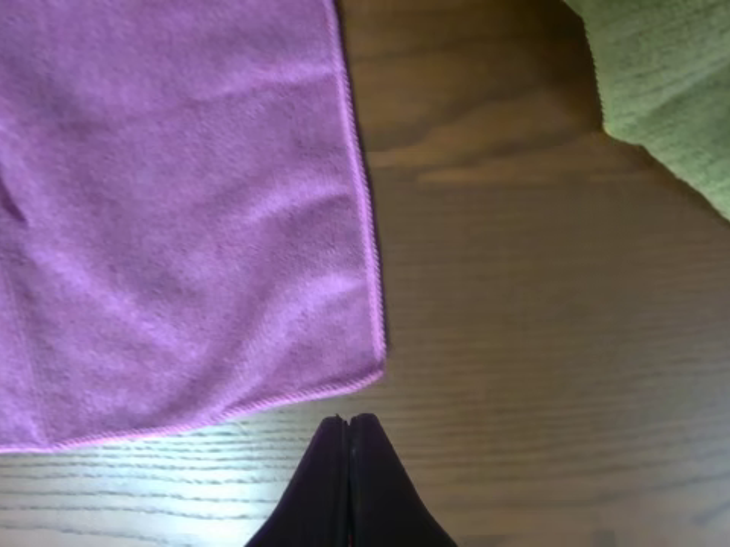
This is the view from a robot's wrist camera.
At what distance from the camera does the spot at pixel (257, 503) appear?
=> 24.5 centimetres
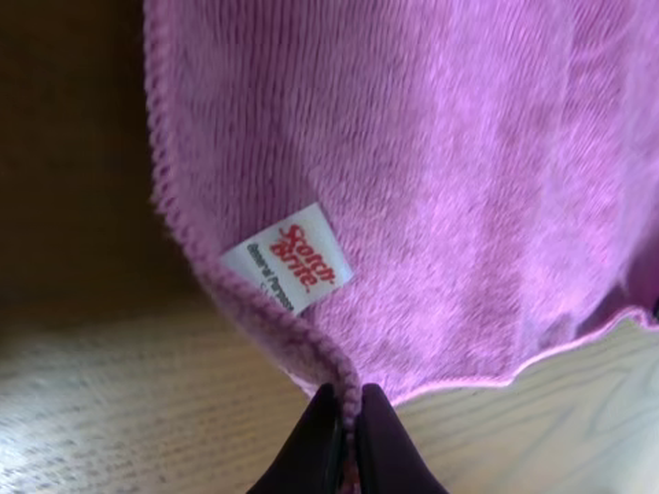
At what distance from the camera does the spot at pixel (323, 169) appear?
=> 11.0 centimetres
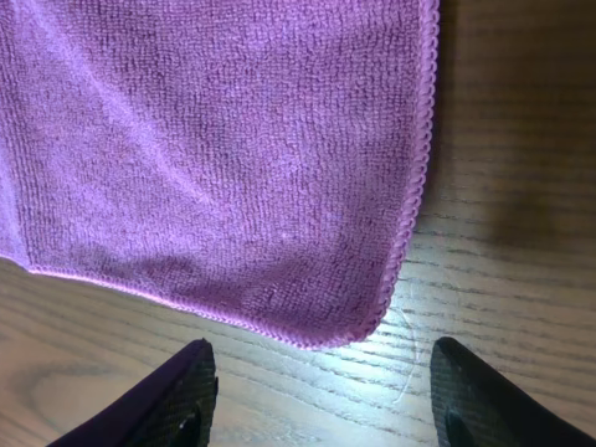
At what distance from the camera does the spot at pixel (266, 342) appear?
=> 15.6 centimetres
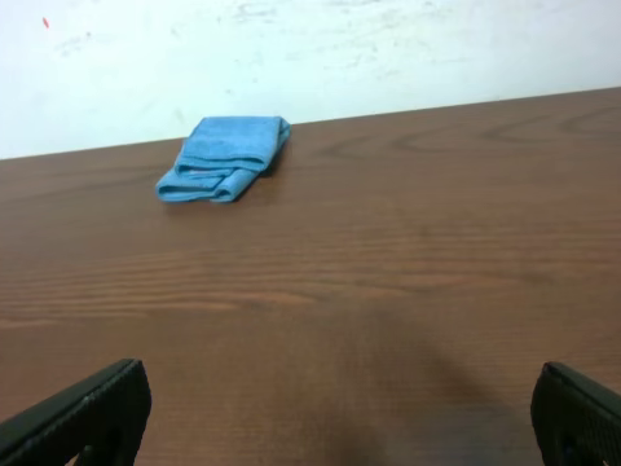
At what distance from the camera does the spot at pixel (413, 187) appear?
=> 43.7 centimetres
